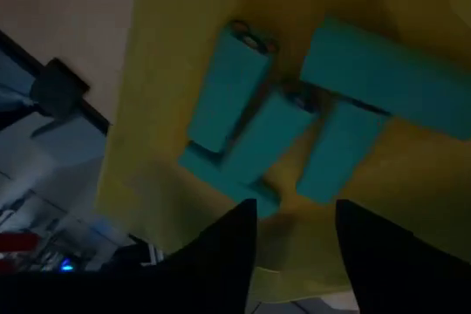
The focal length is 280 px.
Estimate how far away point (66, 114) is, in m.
0.21
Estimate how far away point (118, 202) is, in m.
0.15
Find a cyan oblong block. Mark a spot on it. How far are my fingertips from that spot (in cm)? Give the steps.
Where the fingertips would meet: pixel (297, 207), depth ~ 10.9 cm
Cyan oblong block: pixel (195, 160), depth ~ 16.6 cm
Ahead = object depth - fingertip depth = 16.6 - 10.9 = 5.7 cm
Right of the fingertips ~ -5.4 cm
Down from the fingertips ~ -1.8 cm
Distance = sqrt(ahead**2 + right**2 + down**2) = sqrt(5.7**2 + (-5.4)**2 + (-1.8)**2) = 8.1 cm
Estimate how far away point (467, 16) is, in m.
0.10
